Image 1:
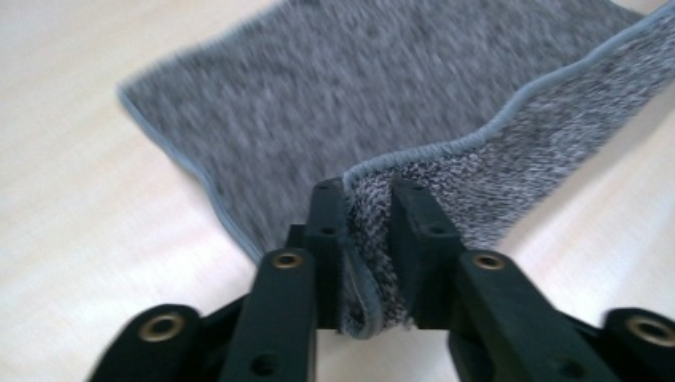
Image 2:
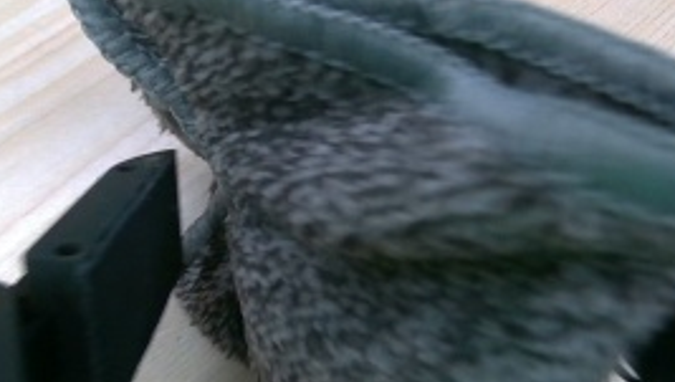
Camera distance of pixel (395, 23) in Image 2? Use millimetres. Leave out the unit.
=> 60
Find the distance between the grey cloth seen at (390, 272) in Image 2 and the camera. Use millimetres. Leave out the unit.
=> 62
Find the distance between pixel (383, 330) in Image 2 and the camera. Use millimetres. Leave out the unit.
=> 64
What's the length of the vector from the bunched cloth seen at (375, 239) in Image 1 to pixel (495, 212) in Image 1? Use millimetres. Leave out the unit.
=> 64
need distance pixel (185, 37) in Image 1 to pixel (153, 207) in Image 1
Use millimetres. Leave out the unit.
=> 129
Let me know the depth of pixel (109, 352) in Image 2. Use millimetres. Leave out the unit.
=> 70
